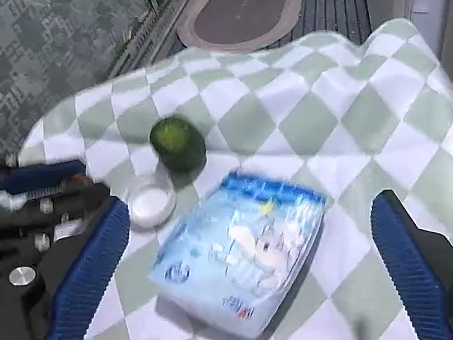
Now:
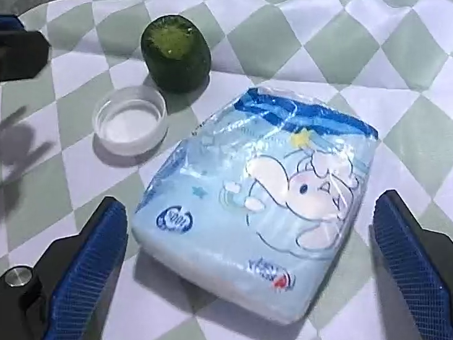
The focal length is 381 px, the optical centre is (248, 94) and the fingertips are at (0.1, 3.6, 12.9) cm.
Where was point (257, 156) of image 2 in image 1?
[235, 224]
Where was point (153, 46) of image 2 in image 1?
[158, 143]
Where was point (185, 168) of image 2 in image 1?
[185, 236]
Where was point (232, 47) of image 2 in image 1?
[221, 133]
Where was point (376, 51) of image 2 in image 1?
[336, 125]
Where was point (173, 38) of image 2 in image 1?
[172, 136]
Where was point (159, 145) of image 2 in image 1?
[170, 217]
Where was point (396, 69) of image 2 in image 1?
[353, 137]
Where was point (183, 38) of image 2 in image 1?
[180, 135]
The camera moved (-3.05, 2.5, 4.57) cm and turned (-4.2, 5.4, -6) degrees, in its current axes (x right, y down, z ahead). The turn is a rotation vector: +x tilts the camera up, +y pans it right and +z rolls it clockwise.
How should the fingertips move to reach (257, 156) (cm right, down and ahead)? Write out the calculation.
In image 1: (235, 224)
Lens distortion: small
Without the rotation = (235, 224) rotated by (4.2, -5.4, 6) degrees = (188, 191)
Disparity in x = 188 - 257 = -69 px
Pixels from centre = 188 - 248 = -60 px
Depth = (focal length · move right - pixels from centre · move ahead) / disparity = (381 · (-3.05) - (-60) · 4.57) / (-69) = (-1162.05 - (-274.2)) / (-69) = -887.85 / (-69) = 12.9 cm
Right of the camera = (x - centre x) · depth / focal length = (257 - 248) · 12.9 / 381 = 0.3 cm
Down from the camera = (y - centre y) · depth / focal length = (156 - 94) · 12.9 / 381 = 2.1 cm
Offset = (right, down, depth) - fingertips = (0.3, 2.1, 12.9) - (0.1, 3.6, 12.9) = (0.2, -1.5, 0.0) cm
Between the fingers? maybe
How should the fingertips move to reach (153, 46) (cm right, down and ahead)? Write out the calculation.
In image 1: (158, 143)
Lens distortion: small
Without the rotation = (158, 143) rotated by (4.2, -5.4, 6) degrees = (116, 104)
Disparity in y = 104 - 46 = 58 px
Pixels from centre = 104 - 94 = 10 px
Depth = (focal length · move down - pixels from centre · move ahead) / disparity = (381 · 2.5 - 10 · 4.57) / 58 = (952.5 - 45.7) / 58 = 906.8 / 58 = 15.6 cm
Right of the camera = (x - centre x) · depth / focal length = (153 - 248) · 15.6 / 381 = -3.9 cm
Down from the camera = (y - centre y) · depth / focal length = (46 - 94) · 15.6 / 381 = -2.0 cm
Offset = (right, down, depth) - fingertips = (-3.9, -2.0, 15.6) - (0.1, 3.6, 12.9) = (-4.0, -5.6, 2.7) cm
Between the fingers? no
